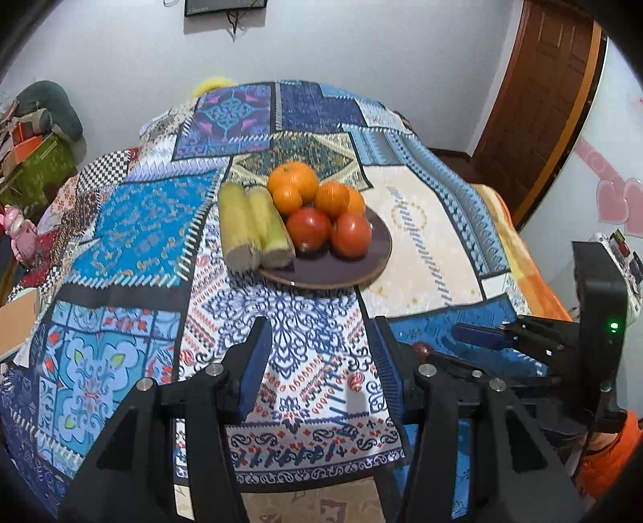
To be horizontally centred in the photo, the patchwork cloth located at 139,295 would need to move right.
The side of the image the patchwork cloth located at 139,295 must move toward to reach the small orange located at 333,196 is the right.
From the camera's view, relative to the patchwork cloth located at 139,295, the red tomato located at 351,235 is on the right.
